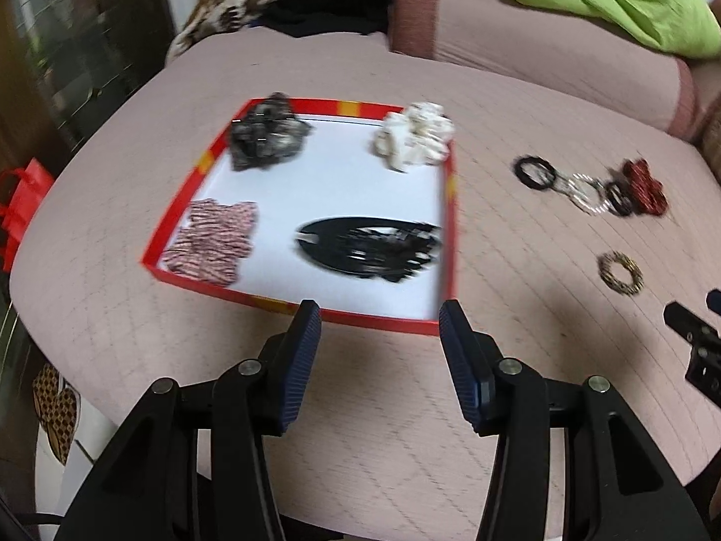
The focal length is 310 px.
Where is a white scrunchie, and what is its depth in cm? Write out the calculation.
Pixel: (415, 136)
Edge pixels: (373, 145), (453, 127)
Size in the image = sqrt((453 - 373)^2 + (145 - 127)^2) = 82 px
Real size: about 8.9 cm
Distance = focal length * real size / size in the image = 310 * 8.9 / 82 = 33.6 cm
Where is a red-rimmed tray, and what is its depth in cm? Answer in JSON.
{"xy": [356, 183], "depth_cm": 31.1}
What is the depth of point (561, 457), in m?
0.16
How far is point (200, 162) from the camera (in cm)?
28.7
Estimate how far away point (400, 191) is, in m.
0.31
